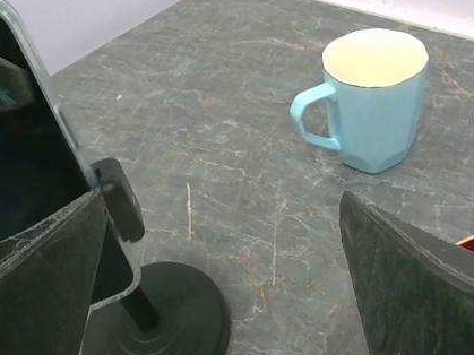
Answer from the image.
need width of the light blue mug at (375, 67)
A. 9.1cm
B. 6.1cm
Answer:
A
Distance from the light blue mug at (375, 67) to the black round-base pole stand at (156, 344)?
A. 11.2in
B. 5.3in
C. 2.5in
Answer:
A
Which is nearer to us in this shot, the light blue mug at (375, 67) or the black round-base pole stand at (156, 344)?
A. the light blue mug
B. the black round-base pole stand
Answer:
B
